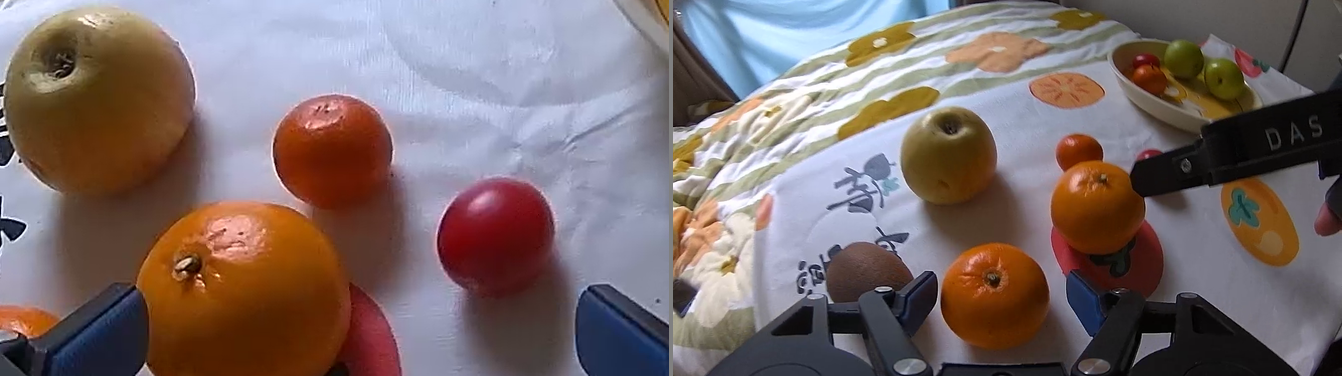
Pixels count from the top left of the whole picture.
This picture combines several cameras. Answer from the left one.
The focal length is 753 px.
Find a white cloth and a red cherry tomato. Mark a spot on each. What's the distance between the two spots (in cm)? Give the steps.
White cloth: at (548, 100), depth ≈ 23.9 cm
Red cherry tomato: at (494, 235), depth ≈ 19.5 cm
Gap in the image plane ≈ 4.5 cm
Depth gap = 23.9 - 19.5 = 4.4 cm
Straight-line distance = √(gap in the image plane² + depth gap²) = √(4.5² + 4.4²) = 6.3 cm
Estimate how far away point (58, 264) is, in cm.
27.2
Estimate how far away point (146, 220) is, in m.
0.27
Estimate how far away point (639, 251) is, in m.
0.20
